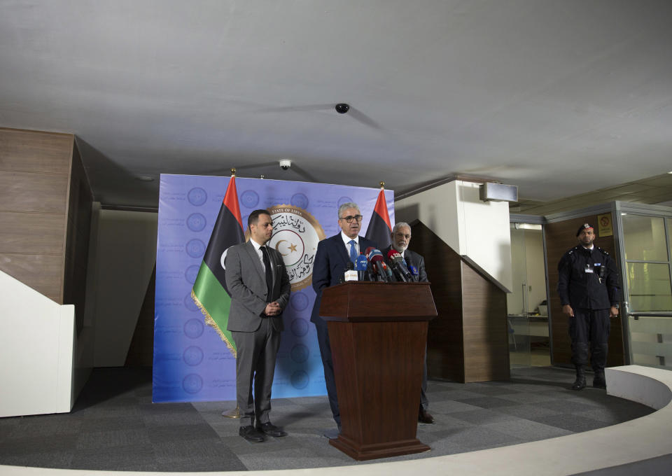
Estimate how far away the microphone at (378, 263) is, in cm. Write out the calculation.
Edges: (375, 248), (379, 281)
True size across the view ≈ 18.6 cm
Size in pixels = √((379 − 375)² + (281 − 248)²) = 33 px
Focal length ≈ 490 px
Distance from the camera = focal length × true size / size in pixels = 490 × 18.6 / 33 = 276.2 cm
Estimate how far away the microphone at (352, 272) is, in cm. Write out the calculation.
Edges: (350, 260), (350, 281)
True size across the view ≈ 10.6 cm
Size in pixels = 281 − 260 = 21 px
Distance from the camera = focal length × true size / size in pixels = 490 × 10.6 / 21 = 247.3 cm
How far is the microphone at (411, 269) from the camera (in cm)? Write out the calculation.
Edges: (407, 256), (415, 281)
True size across the view ≈ 15.2 cm
Size in pixels = √((415 − 407)² + (281 − 256)²) = 26 px
Distance from the camera = focal length × true size / size in pixels = 490 × 15.2 / 26 = 286.5 cm
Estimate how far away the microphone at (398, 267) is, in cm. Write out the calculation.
Edges: (390, 249), (406, 282)
True size across the view ≈ 20.5 cm
Size in pixels = √((406 − 390)² + (282 − 249)²) = 37 px
Distance from the camera = focal length × true size / size in pixels = 490 × 20.5 / 37 = 271.5 cm
